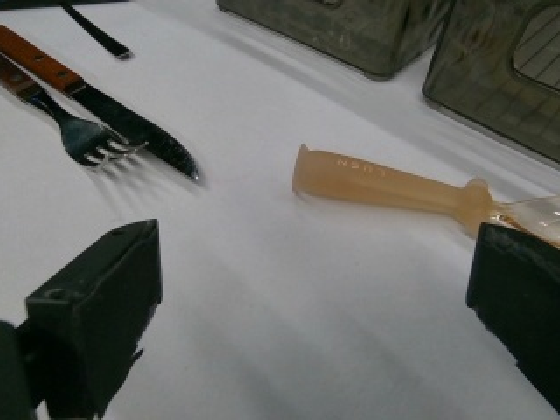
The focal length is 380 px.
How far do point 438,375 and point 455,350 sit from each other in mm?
11

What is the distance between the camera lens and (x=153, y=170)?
0.176 m

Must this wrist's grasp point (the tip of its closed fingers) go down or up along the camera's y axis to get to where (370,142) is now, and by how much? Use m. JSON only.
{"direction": "up", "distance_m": 0.039}

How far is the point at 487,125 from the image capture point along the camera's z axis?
183mm

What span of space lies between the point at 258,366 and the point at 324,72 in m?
0.167

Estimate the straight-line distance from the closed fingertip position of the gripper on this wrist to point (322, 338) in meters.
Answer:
0.039

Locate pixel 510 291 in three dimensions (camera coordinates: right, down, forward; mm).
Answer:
(48, 17, 79)

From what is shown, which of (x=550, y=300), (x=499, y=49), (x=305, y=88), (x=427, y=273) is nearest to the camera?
(x=550, y=300)

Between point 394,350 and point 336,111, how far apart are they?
124 mm

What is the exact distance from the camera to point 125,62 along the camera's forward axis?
234 mm

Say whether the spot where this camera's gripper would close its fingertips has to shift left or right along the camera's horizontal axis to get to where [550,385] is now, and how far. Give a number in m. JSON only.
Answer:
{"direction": "right", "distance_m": 0.041}

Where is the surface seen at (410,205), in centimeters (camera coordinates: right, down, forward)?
(5.3, -0.2, 15.6)

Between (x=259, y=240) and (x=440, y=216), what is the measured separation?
7.4cm

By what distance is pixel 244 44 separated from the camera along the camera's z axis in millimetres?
243

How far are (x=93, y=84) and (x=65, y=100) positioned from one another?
0.068 feet

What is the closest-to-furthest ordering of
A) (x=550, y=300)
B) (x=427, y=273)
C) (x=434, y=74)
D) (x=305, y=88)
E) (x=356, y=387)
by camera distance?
(x=550, y=300), (x=356, y=387), (x=427, y=273), (x=434, y=74), (x=305, y=88)

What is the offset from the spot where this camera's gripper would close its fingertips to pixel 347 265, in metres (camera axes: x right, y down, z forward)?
(0.017, 0.014, 0.030)

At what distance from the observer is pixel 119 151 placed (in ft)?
0.590

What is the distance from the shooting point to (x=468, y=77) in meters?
0.177

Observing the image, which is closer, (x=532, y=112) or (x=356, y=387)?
(x=356, y=387)

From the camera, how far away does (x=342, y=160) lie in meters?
0.156

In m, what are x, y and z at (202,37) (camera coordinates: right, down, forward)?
(-0.051, -0.114, 0.250)

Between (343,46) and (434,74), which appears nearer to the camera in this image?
(434,74)

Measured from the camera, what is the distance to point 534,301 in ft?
0.236

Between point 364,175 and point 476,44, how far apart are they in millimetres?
79

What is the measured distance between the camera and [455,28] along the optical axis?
0.553 ft

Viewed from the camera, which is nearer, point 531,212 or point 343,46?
point 531,212
